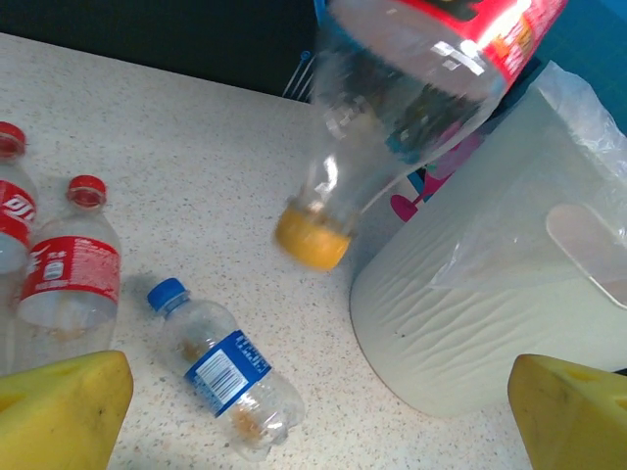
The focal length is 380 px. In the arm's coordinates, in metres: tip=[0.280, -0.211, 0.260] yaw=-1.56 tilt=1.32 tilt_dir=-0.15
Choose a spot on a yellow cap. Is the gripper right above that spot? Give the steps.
Yellow cap: at (313, 235)
Where the gripper would land: below the picture
Error right in the picture ≈ 0.005 m
Error up in the picture ≈ 0.062 m
Picture right, in the arm's axes = (cos(yaw), sin(yaw)) = (cos(-1.56), sin(-1.56)) = (0.011, -1.000)
Picture up, in the arm's axes = (-sin(yaw), cos(yaw)) = (1.000, 0.011)
Move = error right · picture right + error up · picture up = 0.005 · (0.011, -1.000) + 0.062 · (1.000, 0.011) = (0.062, -0.004) m
New position = tip + move = (0.280, -0.211) + (0.062, -0.004) = (0.342, -0.215) m
Distance to move = √(0.062² + (-0.004)²) = 0.062 m
Lined up (within 0.02 m)? 0.062 ≥ 0.02, so no
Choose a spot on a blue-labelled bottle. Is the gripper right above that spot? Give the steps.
Blue-labelled bottle: at (231, 376)
Where the gripper would land: below the picture
Error right in the picture ≈ 0.042 m
Error up in the picture ≈ 0.086 m
Picture right, in the arm's axes = (cos(yaw), sin(yaw)) = (cos(-1.56), sin(-1.56)) = (0.011, -1.000)
Picture up, in the arm's axes = (-sin(yaw), cos(yaw)) = (1.000, 0.011)
Move = error right · picture right + error up · picture up = 0.042 · (0.011, -1.000) + 0.086 · (1.000, 0.011) = (0.086, -0.041) m
New position = tip + move = (0.280, -0.211) + (0.086, -0.041) = (0.366, -0.252) m
Distance to move = √(0.086² + (-0.041)²) = 0.095 m
Lined up (within 0.02 m)? 0.095 ≥ 0.02, so no
